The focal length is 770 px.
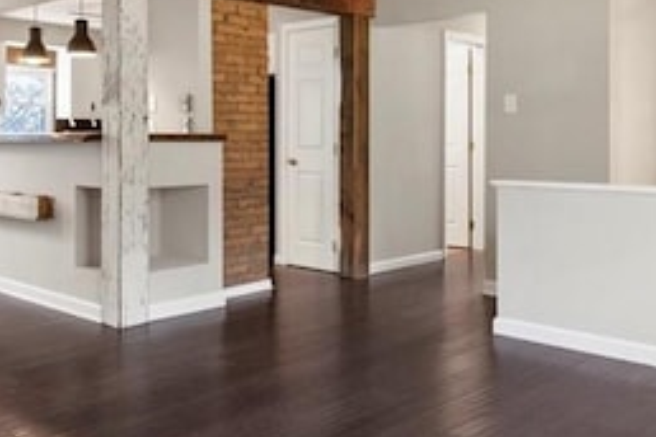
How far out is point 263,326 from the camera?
16.0ft

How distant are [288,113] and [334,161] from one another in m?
0.76

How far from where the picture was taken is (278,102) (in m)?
7.13

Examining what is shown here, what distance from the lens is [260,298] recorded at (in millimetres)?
5716

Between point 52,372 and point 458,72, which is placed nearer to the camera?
point 52,372

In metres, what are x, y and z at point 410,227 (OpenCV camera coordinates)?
(0.70, 0.05, 7.23)

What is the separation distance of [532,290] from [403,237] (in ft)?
7.94

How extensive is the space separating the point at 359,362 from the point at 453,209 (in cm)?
460

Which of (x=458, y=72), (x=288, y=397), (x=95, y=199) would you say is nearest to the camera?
(x=288, y=397)

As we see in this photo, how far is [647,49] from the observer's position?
593 centimetres

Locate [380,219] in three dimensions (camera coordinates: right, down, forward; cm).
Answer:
(41, -1, 684)

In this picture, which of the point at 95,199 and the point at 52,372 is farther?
the point at 95,199

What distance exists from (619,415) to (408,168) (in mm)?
3825

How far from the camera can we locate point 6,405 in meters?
3.30

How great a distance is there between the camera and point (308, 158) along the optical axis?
696 centimetres

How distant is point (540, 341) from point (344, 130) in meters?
2.54

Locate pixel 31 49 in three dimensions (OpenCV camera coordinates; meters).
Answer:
(-2.83, -1.61, 6.87)

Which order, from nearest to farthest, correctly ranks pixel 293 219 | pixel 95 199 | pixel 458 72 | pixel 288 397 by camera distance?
pixel 288 397 < pixel 95 199 < pixel 293 219 < pixel 458 72

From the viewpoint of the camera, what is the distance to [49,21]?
7869 millimetres

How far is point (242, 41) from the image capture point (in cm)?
610

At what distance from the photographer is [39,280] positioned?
5278 millimetres

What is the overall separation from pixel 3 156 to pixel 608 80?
14.1ft
